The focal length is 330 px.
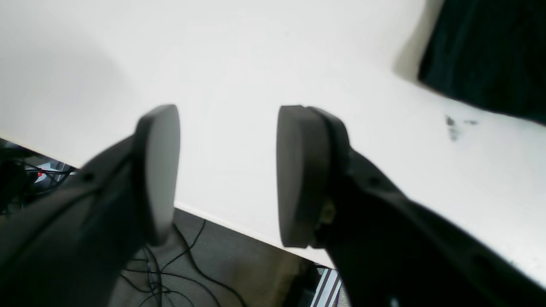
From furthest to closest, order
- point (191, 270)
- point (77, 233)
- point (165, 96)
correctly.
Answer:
point (191, 270) → point (165, 96) → point (77, 233)

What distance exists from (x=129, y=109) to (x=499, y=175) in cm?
20.5

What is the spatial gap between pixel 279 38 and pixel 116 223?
13.5 centimetres

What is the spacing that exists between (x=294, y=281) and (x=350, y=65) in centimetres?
88.3

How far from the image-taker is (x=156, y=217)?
0.302ft

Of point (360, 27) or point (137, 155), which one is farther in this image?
point (360, 27)

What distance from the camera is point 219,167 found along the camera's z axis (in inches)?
6.91

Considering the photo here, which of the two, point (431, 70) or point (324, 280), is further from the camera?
point (324, 280)

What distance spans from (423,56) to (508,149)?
0.226ft

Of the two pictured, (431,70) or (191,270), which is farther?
(191,270)

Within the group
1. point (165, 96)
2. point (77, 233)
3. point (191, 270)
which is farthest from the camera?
point (191, 270)

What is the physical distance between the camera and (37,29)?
16.6 cm

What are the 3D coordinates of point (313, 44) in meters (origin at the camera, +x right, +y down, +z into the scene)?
(0.021, -0.058, 0.180)

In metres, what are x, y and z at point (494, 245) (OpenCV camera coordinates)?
(0.121, 0.051, 0.196)

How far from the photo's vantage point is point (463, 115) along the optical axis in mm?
191

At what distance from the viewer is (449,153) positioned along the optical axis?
191mm

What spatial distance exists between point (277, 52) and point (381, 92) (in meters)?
0.06

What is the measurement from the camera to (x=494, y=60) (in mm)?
188

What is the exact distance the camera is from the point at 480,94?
18.8 centimetres

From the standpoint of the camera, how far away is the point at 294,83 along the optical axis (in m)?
0.18

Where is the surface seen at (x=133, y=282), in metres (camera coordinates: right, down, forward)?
(-0.398, 0.368, 0.896)

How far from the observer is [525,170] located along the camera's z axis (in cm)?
19.6
